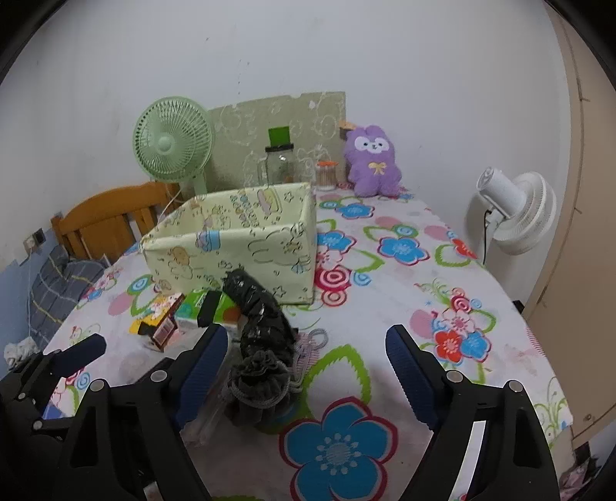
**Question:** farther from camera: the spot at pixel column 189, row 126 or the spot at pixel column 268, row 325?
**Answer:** The spot at pixel column 189, row 126.

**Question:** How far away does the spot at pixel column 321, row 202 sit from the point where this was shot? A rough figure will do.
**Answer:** About 0.54 meters.

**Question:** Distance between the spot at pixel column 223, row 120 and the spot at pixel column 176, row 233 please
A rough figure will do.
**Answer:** About 0.49 meters.

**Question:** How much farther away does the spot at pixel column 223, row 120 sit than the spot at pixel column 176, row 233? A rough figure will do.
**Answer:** About 0.29 meters.

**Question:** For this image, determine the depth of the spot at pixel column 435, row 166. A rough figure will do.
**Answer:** About 0.63 meters.

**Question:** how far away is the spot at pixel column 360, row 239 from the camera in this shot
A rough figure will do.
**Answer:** About 0.38 meters.

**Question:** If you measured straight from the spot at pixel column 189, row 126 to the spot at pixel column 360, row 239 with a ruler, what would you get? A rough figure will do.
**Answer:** About 0.43 meters.

